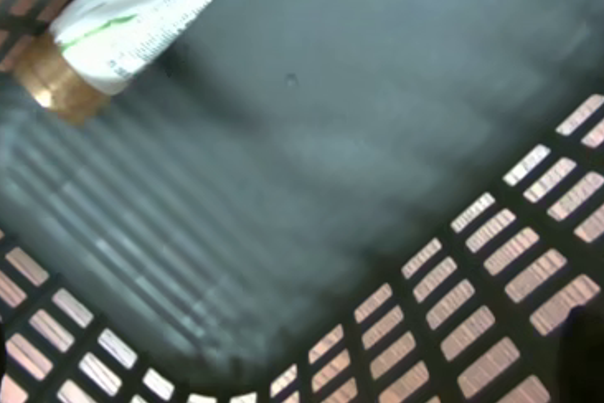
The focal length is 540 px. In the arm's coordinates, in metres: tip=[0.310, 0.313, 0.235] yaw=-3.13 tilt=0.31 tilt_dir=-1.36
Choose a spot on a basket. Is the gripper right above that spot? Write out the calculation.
Basket: at (131, 228)
Where the gripper would land: (292, 147)
Error right in the picture ≈ -0.096 m
Error up in the picture ≈ -0.051 m
Picture right, in the arm's axes = (cos(yaw), sin(yaw)) = (cos(-3.13), sin(-3.13)) = (-1.000, -0.012)
Picture up, in the arm's axes = (-sin(yaw), cos(yaw)) = (0.012, -1.000)
Move = error right × picture right + error up × picture up = -0.096 × (-1.000, -0.012) + (-0.051) × (0.012, -1.000) = (0.095, 0.052) m
Goal = tip + move = (0.310, 0.313) + (0.095, 0.052) = (0.405, 0.365) m
Length of the move = √(0.095² + 0.052²) = 0.108 m
Lined up (within 0.02 m)? 0.108 ≥ 0.02, so no
